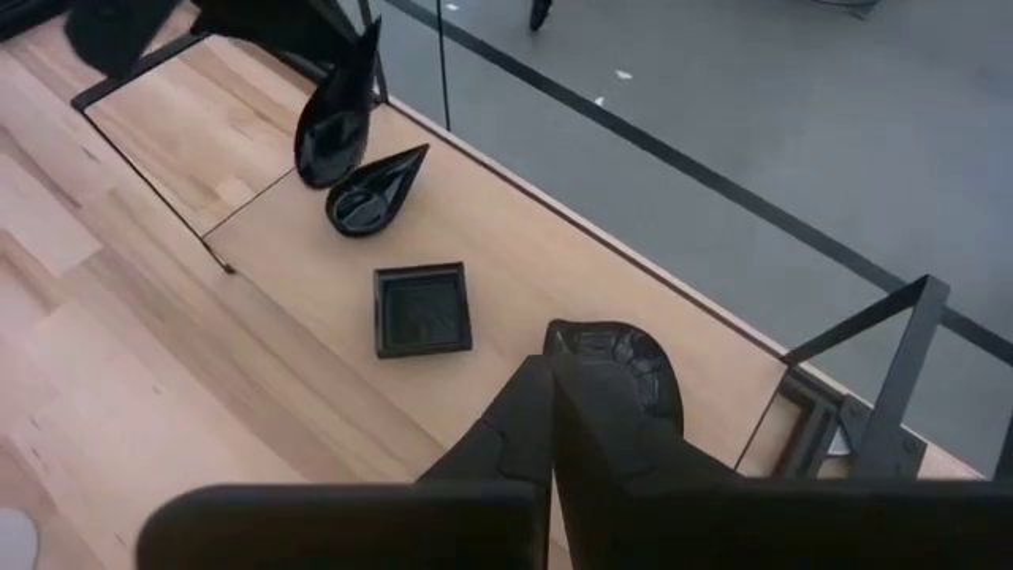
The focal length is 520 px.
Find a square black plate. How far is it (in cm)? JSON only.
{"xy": [420, 293], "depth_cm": 36.0}
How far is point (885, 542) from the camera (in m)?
0.04
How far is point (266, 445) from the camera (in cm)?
36.6
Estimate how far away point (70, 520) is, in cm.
33.6
